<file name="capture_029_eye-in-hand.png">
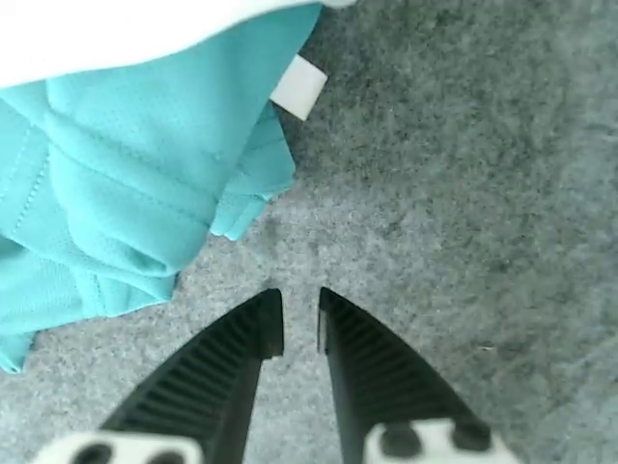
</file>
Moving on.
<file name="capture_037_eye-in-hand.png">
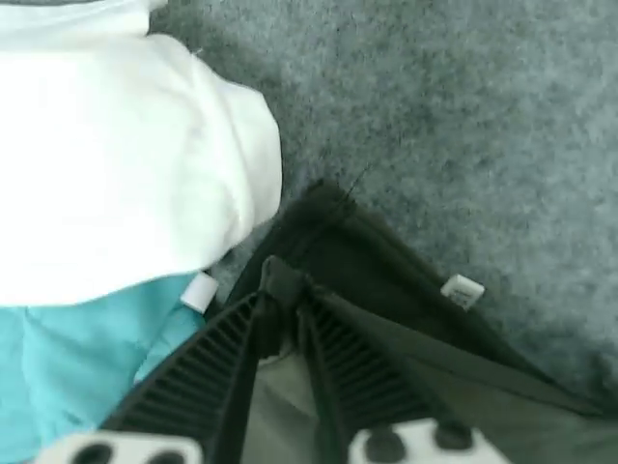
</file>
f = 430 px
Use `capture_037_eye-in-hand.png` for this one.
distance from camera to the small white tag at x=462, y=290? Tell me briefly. The depth is 199 mm.
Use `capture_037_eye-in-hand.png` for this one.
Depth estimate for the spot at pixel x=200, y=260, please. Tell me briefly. Close to 138 mm.
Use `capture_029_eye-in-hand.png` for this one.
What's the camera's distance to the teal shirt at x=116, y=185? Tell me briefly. 95 mm from the camera.
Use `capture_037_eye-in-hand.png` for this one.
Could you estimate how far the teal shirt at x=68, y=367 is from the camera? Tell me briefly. The teal shirt at x=68, y=367 sits about 141 mm away.
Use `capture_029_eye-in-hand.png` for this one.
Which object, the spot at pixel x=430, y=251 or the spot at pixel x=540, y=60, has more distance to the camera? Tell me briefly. The farther one is the spot at pixel x=430, y=251.
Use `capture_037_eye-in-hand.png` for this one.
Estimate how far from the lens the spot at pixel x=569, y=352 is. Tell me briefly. It's roughly 205 mm from the lens.
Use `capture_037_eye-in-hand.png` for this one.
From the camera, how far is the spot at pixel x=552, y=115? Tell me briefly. Approximately 190 mm.
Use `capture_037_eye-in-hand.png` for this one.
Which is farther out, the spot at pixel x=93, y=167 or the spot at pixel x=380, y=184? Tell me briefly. I think the spot at pixel x=380, y=184.
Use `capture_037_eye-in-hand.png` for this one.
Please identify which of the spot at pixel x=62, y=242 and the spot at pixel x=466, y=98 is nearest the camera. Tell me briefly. The spot at pixel x=62, y=242, it seems.
